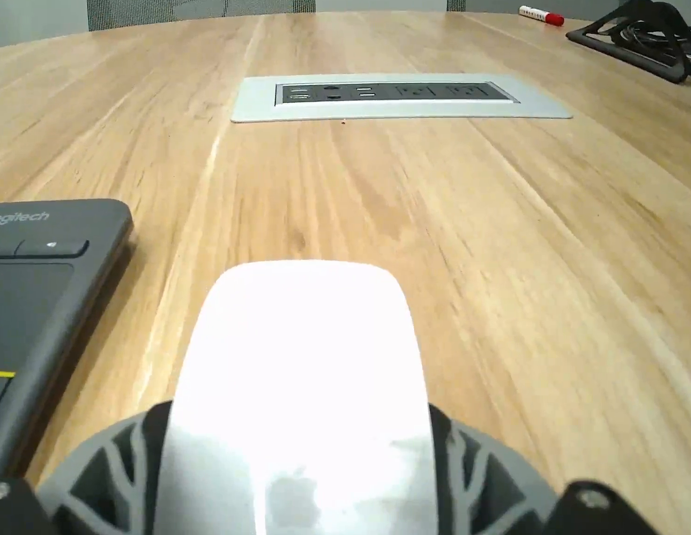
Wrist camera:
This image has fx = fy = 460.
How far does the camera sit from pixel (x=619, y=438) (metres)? 0.117 m
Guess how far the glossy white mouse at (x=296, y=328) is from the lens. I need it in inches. 4.9 in
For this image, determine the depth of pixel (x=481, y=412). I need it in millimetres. 123 mm
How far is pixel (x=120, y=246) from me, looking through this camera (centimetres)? 16.0 cm
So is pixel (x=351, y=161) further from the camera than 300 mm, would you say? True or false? false
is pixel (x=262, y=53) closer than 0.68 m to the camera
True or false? true
